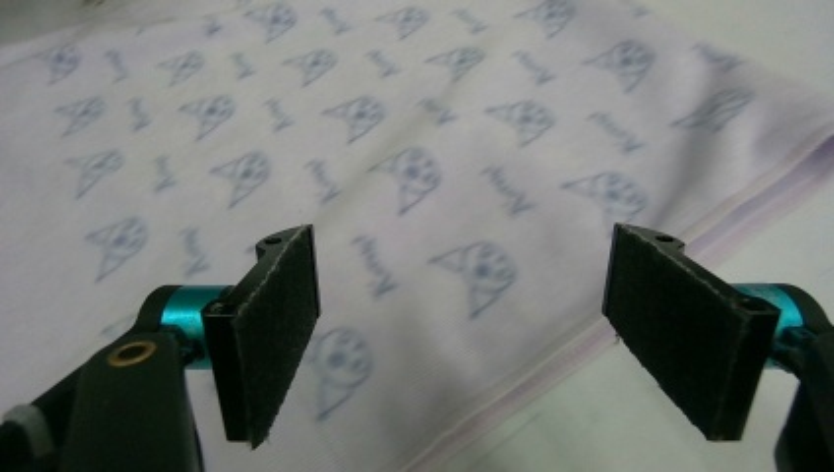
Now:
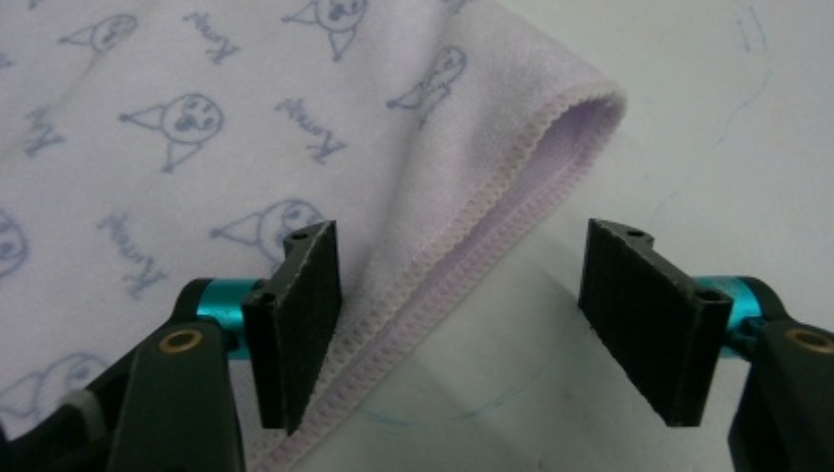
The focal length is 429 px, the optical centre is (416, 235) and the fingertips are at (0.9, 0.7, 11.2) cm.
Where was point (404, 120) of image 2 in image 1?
[685, 134]
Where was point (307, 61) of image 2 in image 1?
[606, 91]
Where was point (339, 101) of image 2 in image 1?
[634, 117]
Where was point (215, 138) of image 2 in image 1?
[549, 130]
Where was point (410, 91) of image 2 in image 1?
[687, 117]
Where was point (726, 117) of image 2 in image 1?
out of view
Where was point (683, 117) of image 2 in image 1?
out of view
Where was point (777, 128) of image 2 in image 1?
out of view
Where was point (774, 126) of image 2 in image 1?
out of view
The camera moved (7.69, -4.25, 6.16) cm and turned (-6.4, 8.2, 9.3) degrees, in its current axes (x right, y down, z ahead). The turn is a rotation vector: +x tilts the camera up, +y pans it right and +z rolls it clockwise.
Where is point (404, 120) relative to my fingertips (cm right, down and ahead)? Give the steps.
Match in image 1: (685, 134)
Lens distortion: small
Without the rotation = (685, 134) rotated by (6.4, -8.2, -9.3) degrees = (592, 55)
Shift in x = 592 - 404 = 188 px
Pixels from centre = 592 - 416 = 176 px
Depth = (focal length × move right - pixels from centre × move ahead) / shift = (429 × 7.69 - 176 × 6.16) / 188 = (3299.01 - 1084.16) / 188 = 2214.85 / 188 = 11.8 cm
Right of the camera = (x - centre x) × depth / focal length = (404 - 416) × 11.8 / 429 = -0.3 cm
Down from the camera = (y - centre y) × depth / focal length = (120 - 235) × 11.8 / 429 = -3.2 cm
From the fingertips = (right, down, depth) - fingertips = (-0.3, -3.2, 11.8) - (0.9, 0.7, 11.2) = (-1.2, -3.9, 0.6) cm
Would closing now pinch that exact spot? no
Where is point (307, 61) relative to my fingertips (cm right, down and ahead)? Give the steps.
Match in image 1: (606, 91)
Lens distortion: small
Without the rotation = (606, 91) rotated by (6.4, -8.2, -9.3) degrees = (515, 20)
Shift in x = 515 - 307 = 208 px
Pixels from centre = 515 - 416 = 99 px
Depth = (focal length × move right - pixels from centre × move ahead) / shift = (429 × 7.69 - 99 × 6.16) / 208 = (3299.01 - 609.84) / 208 = 2689.17 / 208 = 12.9 cm
Right of the camera = (x - centre x) × depth / focal length = (307 - 416) × 12.9 / 429 = -3.3 cm
Down from the camera = (y - centre y) × depth / focal length = (61 - 235) × 12.9 / 429 = -5.2 cm
From the fingertips = (right, down, depth) - fingertips = (-3.3, -5.2, 12.9) - (0.9, 0.7, 11.2) = (-4.2, -5.9, 1.7) cm
Would closing now pinch that exact spot? no
